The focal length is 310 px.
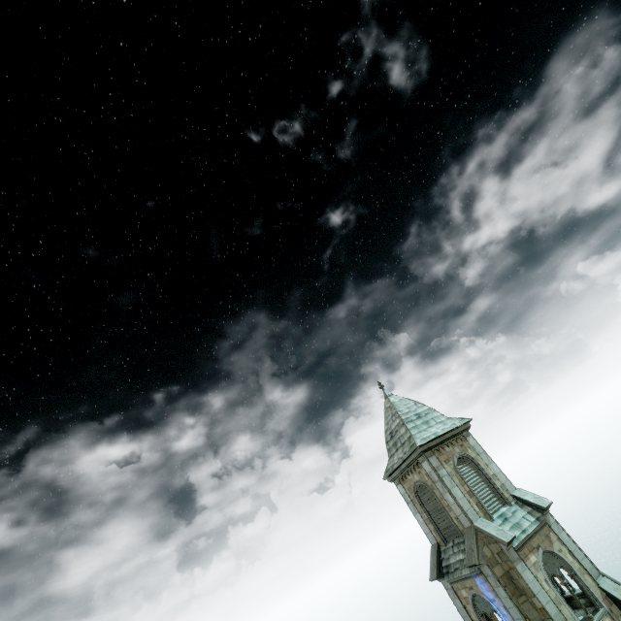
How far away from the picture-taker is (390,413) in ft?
82.8

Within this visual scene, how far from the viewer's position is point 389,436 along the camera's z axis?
2492 centimetres

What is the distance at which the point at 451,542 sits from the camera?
1986cm

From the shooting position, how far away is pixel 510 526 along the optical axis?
59.6ft

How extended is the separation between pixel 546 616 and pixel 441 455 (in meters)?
8.30

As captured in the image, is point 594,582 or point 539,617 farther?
point 594,582

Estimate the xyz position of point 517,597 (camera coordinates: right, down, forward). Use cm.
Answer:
(1078, 1492, 1616)

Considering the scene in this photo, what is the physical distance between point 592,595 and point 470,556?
616cm

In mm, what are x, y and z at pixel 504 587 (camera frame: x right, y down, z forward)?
(10189, 14582, 16344)

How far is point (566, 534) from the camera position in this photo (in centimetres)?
1841

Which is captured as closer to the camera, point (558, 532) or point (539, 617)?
point (539, 617)

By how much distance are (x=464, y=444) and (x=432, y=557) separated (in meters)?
7.57

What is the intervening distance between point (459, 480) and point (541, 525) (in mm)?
4685

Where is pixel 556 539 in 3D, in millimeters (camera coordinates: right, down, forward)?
(14321, 13304, 18078)

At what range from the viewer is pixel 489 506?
19.4m

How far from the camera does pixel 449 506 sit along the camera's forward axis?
64.1 feet

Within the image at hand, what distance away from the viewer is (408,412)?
2422 cm

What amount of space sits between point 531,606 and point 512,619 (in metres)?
1.27

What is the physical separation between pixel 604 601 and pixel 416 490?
10.1 metres

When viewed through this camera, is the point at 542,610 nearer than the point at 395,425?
Yes

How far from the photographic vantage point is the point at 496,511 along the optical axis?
19.2m
